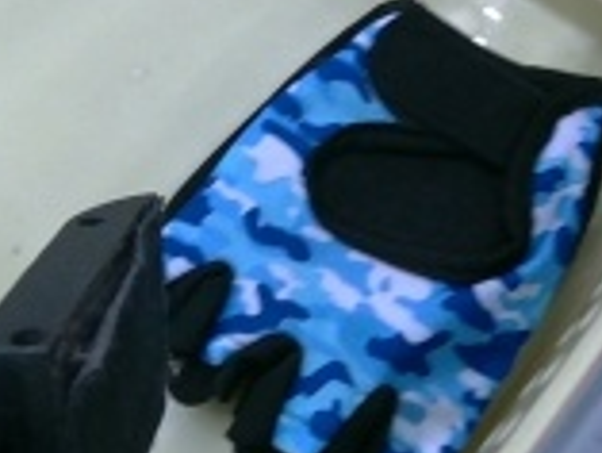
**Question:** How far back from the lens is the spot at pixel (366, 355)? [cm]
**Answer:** 18.2 centimeters

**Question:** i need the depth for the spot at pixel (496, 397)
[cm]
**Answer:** 18.8 centimeters

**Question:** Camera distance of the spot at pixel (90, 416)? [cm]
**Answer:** 7.4 centimeters

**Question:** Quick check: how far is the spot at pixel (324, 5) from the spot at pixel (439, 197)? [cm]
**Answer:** 8.2 centimeters

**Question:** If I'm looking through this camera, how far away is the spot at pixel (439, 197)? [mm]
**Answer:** 201 millimeters

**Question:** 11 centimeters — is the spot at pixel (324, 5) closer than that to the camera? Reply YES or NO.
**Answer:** NO

